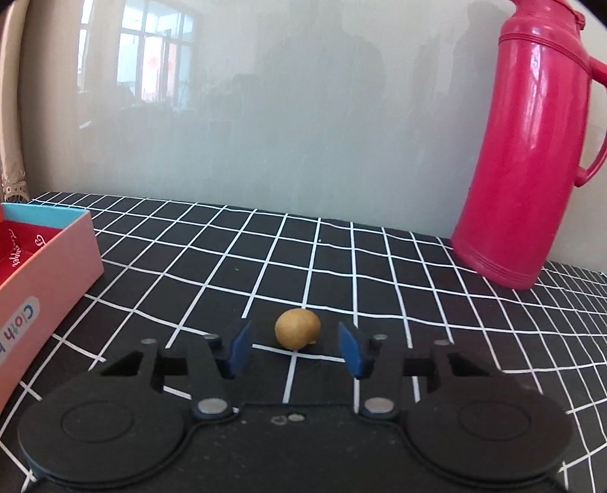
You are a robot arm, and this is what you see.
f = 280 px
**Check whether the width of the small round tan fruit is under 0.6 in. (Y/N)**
N

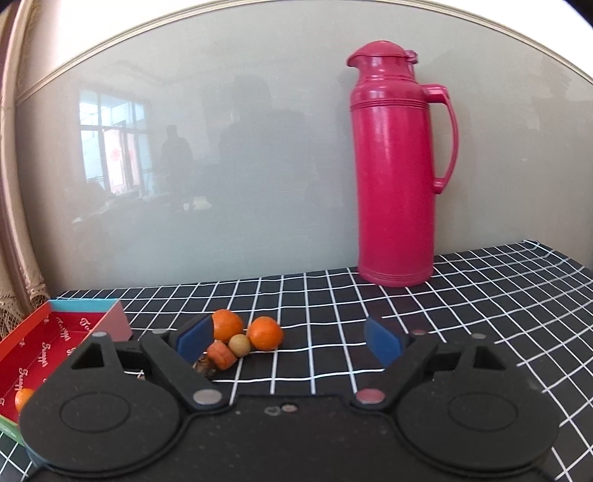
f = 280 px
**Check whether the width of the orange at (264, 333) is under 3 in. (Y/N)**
Y

